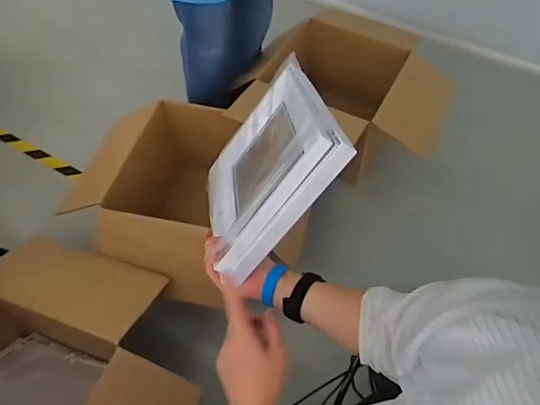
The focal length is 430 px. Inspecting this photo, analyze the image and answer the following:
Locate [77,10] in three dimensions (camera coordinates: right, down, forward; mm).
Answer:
(-1084, -1091, 2508)

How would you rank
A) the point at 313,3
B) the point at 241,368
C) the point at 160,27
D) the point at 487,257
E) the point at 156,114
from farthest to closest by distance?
1. the point at 160,27
2. the point at 313,3
3. the point at 156,114
4. the point at 487,257
5. the point at 241,368

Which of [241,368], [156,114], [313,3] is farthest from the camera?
[313,3]

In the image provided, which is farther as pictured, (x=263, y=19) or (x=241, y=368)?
(x=263, y=19)

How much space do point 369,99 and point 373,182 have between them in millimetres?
303

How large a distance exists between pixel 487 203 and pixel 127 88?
7.649ft

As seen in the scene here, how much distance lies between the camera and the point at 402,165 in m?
1.26

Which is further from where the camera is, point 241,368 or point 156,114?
point 156,114

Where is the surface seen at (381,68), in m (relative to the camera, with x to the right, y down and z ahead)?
(0.366, -0.441, 1.371)

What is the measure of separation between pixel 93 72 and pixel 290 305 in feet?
8.15

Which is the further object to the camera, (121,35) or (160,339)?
(121,35)

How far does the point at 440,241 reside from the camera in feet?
3.99

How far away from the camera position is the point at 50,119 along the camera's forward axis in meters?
2.64

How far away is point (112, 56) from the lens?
2632 mm

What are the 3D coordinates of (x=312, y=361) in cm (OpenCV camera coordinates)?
(12.3, 45.9, 124.1)

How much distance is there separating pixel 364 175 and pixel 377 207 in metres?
0.12

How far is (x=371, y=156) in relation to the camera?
1312 mm

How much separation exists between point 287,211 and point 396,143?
0.77 m

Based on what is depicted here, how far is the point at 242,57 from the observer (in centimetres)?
135.0

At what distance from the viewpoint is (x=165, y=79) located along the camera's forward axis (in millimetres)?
2714

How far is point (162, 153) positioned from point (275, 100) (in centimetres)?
64.3

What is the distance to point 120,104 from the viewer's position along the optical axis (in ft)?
9.02

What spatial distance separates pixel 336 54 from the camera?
1.43m
